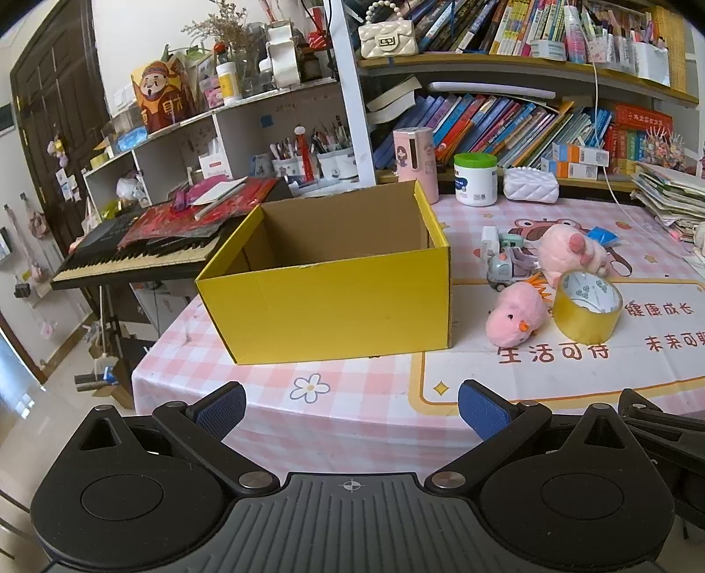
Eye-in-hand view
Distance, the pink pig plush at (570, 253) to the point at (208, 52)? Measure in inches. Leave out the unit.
46.3
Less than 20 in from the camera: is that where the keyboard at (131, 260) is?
No
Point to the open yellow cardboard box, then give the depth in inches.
(334, 303), 12.1 in
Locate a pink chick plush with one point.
(515, 315)
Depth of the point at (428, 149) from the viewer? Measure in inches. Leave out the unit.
23.3
